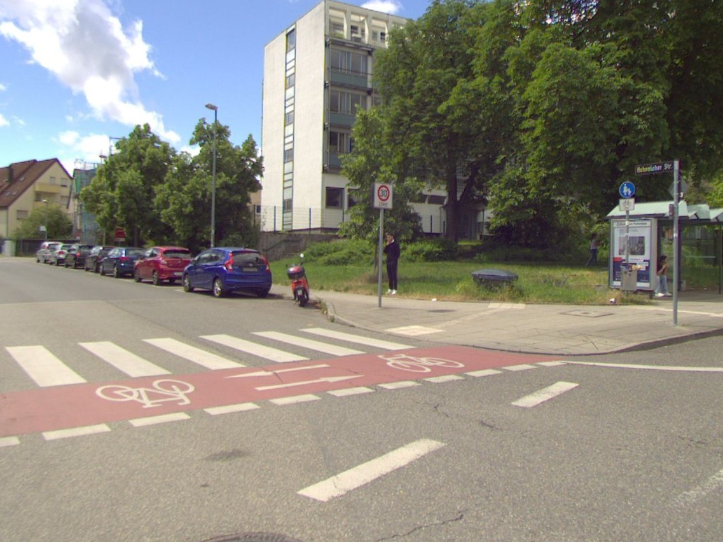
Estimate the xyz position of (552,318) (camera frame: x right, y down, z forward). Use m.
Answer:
(3.92, 0.94, 13.04)

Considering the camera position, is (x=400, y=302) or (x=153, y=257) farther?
(x=153, y=257)

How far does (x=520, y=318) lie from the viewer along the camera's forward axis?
1327 cm

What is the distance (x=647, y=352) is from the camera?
986 cm

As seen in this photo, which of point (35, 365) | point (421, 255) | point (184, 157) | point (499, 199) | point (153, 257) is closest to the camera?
point (35, 365)

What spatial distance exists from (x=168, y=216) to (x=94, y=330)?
2885 cm

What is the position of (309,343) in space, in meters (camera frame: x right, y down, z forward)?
(-0.83, 1.12, 10.16)

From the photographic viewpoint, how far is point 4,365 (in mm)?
7922

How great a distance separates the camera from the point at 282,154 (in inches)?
2095

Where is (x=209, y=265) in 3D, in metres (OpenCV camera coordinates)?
(-4.78, -0.17, 19.83)

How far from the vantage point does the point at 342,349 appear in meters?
9.63

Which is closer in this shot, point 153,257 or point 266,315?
point 266,315

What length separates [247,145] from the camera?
130ft

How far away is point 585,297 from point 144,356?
11644 millimetres

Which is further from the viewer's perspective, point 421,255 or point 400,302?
point 421,255

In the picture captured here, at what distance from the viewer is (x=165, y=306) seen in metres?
15.5

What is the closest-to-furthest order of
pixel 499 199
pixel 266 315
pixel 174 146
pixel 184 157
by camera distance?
pixel 266 315
pixel 499 199
pixel 184 157
pixel 174 146

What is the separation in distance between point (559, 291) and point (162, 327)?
10.6m

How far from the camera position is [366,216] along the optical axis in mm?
21653

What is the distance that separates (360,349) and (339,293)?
9627 millimetres

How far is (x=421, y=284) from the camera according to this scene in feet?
63.0

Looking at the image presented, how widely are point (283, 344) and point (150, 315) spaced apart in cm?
480

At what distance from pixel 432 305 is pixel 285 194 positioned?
127 feet
